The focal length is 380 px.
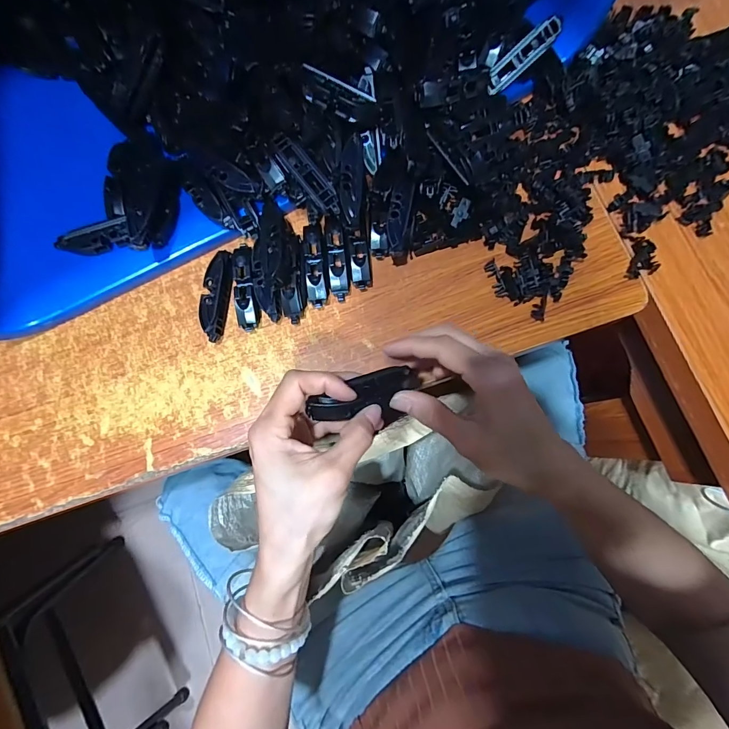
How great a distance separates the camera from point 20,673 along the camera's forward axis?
0.53 m

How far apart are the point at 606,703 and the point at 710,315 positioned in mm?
322

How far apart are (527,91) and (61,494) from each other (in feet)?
1.81

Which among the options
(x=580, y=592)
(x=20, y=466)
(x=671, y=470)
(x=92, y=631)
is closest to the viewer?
(x=20, y=466)

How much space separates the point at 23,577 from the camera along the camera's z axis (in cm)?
87.3

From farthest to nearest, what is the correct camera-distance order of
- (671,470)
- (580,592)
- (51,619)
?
1. (51,619)
2. (671,470)
3. (580,592)

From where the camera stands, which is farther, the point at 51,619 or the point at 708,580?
the point at 51,619

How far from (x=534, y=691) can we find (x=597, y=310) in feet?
1.00

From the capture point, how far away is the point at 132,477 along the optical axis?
310mm

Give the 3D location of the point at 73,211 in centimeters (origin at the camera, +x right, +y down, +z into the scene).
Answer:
(-30.0, -15.8, 38.6)

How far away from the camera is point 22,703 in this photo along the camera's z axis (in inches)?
20.50

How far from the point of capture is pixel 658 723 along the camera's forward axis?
0.893ft

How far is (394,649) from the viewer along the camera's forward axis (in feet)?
1.17

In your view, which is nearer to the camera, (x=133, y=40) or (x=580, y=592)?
(x=133, y=40)

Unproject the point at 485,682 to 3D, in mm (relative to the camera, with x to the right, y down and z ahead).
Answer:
(90, 238, 285)

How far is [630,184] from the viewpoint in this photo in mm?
357

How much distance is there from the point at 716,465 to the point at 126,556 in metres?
1.02

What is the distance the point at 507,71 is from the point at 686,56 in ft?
0.56

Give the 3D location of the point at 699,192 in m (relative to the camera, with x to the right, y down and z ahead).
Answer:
(0.308, -0.158, 0.359)

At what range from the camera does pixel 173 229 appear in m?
0.33

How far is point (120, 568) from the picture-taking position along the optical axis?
810 mm

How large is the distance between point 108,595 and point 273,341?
2.605 ft

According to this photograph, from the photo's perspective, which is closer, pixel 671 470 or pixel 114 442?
pixel 114 442
